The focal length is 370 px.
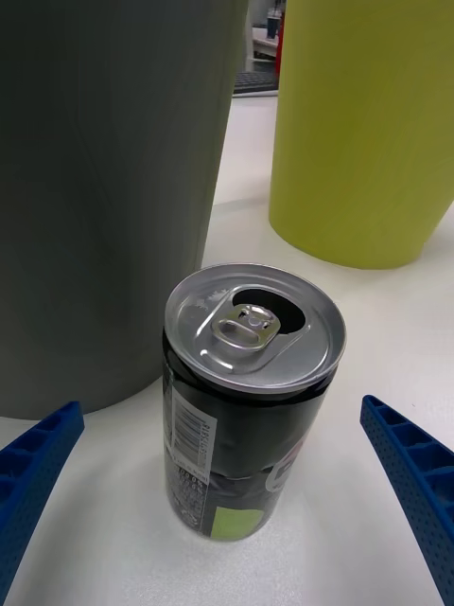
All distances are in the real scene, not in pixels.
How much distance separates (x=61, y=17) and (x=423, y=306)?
0.948 ft

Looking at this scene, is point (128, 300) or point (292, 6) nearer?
point (128, 300)

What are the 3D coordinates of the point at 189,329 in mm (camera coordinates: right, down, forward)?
(-10, 7, 101)

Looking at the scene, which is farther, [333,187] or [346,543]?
[333,187]

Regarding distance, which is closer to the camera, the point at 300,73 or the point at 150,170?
the point at 150,170

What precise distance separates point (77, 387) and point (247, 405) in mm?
113

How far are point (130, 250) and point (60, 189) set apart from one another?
36 mm

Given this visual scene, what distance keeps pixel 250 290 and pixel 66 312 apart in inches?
2.88

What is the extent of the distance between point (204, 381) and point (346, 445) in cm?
13.1

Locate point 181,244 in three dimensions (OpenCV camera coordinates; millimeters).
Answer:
(-20, -26, 163)

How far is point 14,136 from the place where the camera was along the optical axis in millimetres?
94

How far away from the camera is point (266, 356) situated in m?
0.098

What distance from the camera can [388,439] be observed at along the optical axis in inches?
4.96

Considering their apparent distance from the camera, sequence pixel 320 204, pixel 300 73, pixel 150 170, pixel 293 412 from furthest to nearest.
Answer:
pixel 320 204 > pixel 300 73 > pixel 150 170 > pixel 293 412

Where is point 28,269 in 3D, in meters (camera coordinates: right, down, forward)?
(-0.065, -0.012, 0.122)

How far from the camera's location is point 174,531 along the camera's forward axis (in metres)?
0.153

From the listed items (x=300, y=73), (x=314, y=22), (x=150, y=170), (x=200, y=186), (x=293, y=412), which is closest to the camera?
(x=293, y=412)

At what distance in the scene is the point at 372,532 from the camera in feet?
0.523

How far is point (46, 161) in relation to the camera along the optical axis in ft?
0.332

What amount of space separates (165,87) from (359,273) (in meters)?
0.251

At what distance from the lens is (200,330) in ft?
0.333

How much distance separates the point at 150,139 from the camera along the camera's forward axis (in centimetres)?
11.6

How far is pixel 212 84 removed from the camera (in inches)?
4.93
